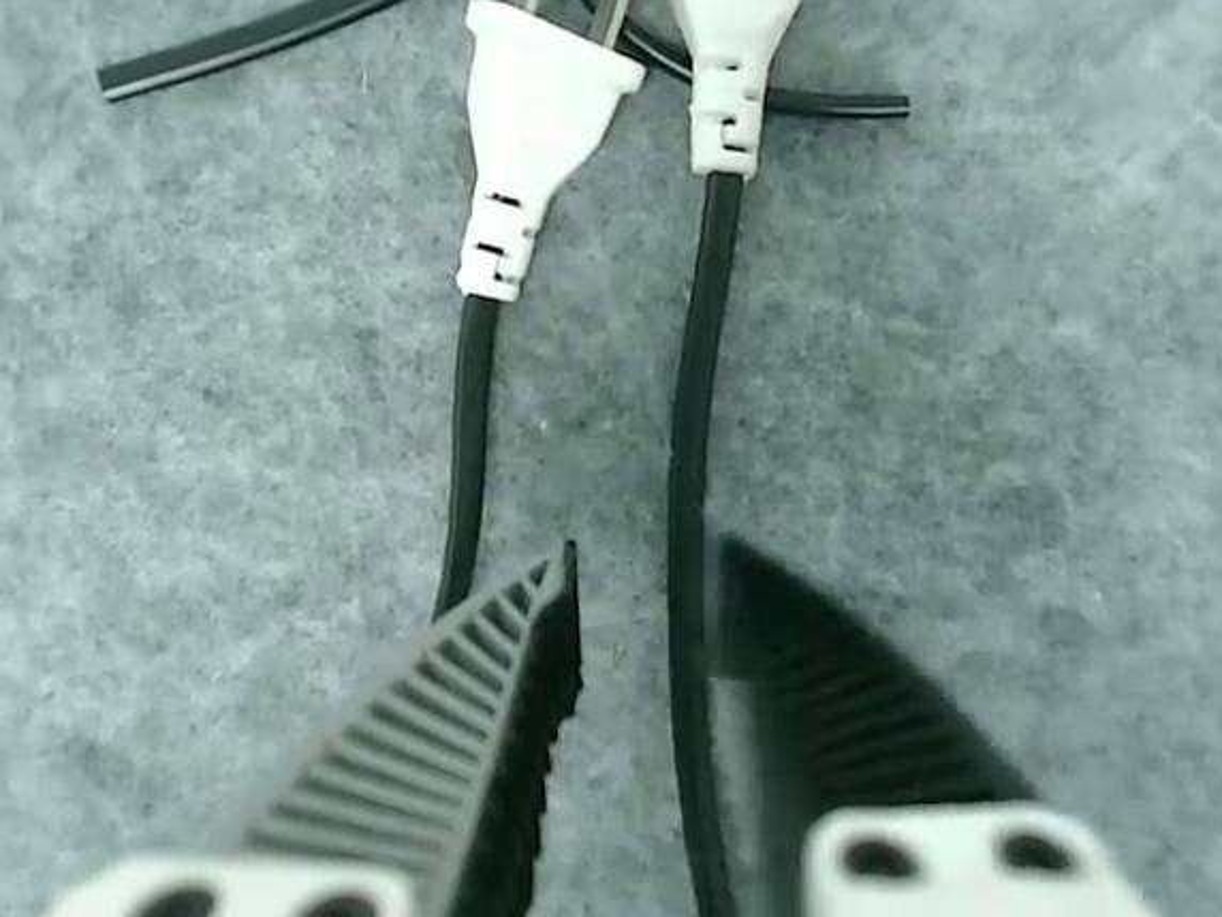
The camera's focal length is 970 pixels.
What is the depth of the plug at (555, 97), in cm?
11.5
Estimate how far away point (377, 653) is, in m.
0.124
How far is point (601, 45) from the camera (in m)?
0.113
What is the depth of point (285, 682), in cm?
12.3
